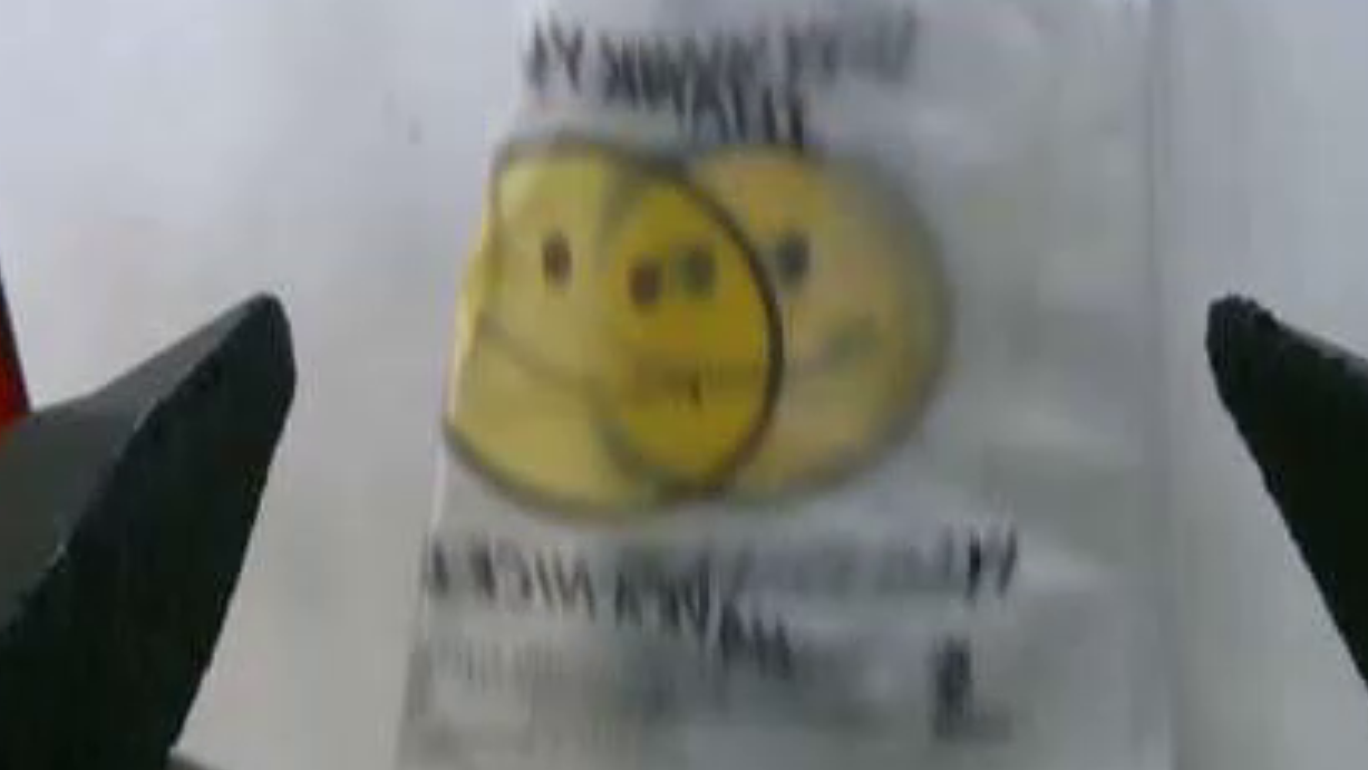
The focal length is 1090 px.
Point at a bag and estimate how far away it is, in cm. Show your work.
Pixel: (787, 580)
Edges: (463, 296), (1152, 296)
Size in the image = 1152 - 463 = 689 px
True size: about 25.9 cm
Depth = focal length * true size / size in the image = 1090 * 25.9 / 689 = 41.0 cm
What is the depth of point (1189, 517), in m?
0.411
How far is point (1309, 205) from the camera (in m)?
0.373
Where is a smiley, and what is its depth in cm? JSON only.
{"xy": [847, 252], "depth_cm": 43.5}
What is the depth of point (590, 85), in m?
0.439
